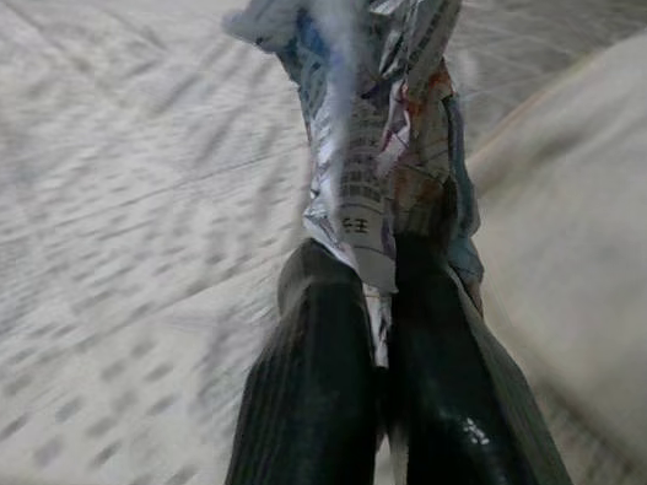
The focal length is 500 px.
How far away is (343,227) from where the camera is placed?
73mm

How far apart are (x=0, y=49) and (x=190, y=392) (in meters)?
0.553

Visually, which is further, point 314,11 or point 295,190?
point 295,190

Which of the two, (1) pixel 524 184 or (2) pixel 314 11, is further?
(1) pixel 524 184

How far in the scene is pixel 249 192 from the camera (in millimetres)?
334

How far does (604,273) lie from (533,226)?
0.035m

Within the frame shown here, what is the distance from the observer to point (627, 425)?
0.178 metres

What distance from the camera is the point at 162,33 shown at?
61.2 cm

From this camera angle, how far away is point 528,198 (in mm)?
214

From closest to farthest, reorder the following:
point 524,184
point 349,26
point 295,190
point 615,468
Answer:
point 349,26 → point 615,468 → point 524,184 → point 295,190

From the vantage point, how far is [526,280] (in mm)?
206

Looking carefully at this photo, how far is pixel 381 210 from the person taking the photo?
0.075 m

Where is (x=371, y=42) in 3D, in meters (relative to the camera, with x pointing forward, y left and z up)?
(0.080, -0.008, 0.033)

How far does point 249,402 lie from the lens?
0.063m

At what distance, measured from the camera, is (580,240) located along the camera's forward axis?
0.194m

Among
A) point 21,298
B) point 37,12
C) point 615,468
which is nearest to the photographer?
point 615,468

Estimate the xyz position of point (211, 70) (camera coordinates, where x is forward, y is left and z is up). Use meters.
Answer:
(0.514, 0.117, 0.179)

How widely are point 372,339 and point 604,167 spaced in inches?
6.78

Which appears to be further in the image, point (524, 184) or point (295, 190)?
point (295, 190)

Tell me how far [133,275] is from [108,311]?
1.02 inches

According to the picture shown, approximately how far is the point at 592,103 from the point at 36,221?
31.1 cm

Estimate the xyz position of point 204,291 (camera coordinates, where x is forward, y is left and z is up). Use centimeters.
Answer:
(26.0, 6.2, -2.5)
